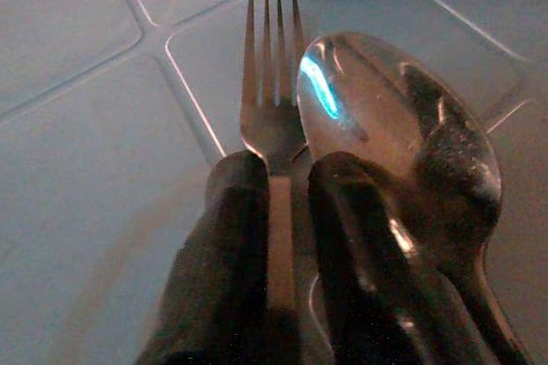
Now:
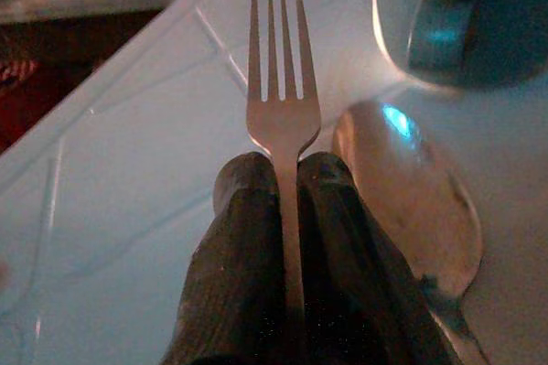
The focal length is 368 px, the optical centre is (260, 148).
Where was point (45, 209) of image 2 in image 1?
out of view
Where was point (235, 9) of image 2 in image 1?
out of view
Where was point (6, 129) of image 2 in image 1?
out of view
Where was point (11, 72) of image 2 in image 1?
out of view
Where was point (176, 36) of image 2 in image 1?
out of view
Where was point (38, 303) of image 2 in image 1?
out of view
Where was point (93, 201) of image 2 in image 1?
out of view
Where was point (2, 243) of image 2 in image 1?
out of view
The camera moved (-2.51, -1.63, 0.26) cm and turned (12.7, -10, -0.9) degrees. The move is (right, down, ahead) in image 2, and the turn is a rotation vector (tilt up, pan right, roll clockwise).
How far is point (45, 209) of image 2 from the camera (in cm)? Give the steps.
In image 1: out of view, so can't triangulate
Depth by eye ≈ 15.4 cm
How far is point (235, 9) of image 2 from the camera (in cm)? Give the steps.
In image 1: out of view, so can't triangulate
Depth by eye ≈ 27.0 cm
